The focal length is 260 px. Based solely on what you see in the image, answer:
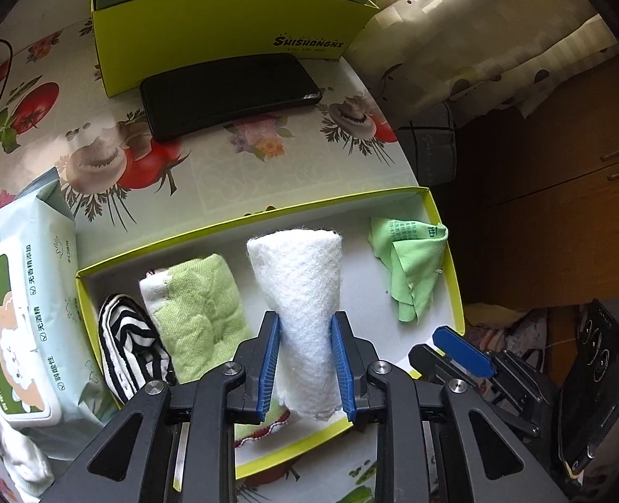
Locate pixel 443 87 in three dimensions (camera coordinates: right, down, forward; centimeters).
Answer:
(20.1, -24.5, 28.2)

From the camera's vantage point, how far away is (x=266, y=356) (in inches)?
3.49

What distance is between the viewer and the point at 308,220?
0.182 m

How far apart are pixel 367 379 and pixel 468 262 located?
967 millimetres

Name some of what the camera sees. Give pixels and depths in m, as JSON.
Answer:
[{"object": "tray", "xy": [454, 295], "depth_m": 0.220}, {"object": "green towel", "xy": [199, 308], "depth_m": 0.117}, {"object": "white towel roll", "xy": [300, 292], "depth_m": 0.115}]

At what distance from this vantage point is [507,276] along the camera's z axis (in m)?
0.723

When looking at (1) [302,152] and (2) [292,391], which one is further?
(1) [302,152]

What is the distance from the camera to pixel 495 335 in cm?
77.8

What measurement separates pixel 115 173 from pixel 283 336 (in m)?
0.166

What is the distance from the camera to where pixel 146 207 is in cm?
15.0

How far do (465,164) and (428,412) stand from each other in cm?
85.7

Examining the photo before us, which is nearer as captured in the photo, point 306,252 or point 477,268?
point 306,252

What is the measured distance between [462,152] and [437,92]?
49.8 centimetres

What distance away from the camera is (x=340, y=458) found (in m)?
0.175

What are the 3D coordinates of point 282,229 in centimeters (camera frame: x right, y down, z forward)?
(-1.8, -1.5, 17.1)

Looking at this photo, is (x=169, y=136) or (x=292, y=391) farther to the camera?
(x=169, y=136)

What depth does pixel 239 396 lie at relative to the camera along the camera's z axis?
0.069 m

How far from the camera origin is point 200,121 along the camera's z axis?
6.62 inches
